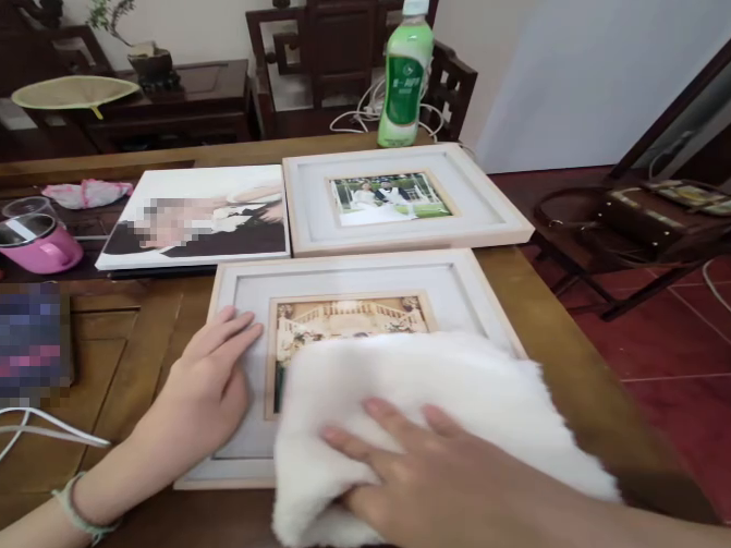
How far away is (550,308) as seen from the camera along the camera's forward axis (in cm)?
36.5

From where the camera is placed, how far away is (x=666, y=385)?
47.12 inches

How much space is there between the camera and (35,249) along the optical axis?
1.220ft

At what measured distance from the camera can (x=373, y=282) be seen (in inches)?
13.56

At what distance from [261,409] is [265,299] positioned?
133mm

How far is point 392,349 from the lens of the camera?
0.250 meters

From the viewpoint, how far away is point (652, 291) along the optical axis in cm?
125.3

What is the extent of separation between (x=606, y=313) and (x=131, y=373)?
143.0 centimetres

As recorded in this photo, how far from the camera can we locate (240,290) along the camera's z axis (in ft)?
1.075

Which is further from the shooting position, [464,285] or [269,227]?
[269,227]

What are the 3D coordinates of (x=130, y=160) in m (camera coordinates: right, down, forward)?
(-0.454, -0.293, 0.645)

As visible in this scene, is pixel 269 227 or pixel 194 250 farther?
pixel 269 227

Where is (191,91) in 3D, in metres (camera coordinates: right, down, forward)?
(-0.508, -0.698, 1.027)

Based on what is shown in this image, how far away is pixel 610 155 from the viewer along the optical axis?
5.770 feet

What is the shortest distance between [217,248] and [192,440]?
0.819 feet

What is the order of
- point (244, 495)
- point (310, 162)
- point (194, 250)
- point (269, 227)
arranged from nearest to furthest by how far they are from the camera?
point (244, 495)
point (194, 250)
point (269, 227)
point (310, 162)

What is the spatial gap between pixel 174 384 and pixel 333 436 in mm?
115

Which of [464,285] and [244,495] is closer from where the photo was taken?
[244,495]

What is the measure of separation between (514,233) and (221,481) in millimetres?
408

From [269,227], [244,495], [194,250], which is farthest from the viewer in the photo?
[269,227]

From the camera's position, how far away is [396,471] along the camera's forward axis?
0.458 feet

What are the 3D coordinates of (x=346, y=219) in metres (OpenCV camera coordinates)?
(-0.026, -0.087, 0.444)

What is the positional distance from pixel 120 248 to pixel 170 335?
0.144 meters
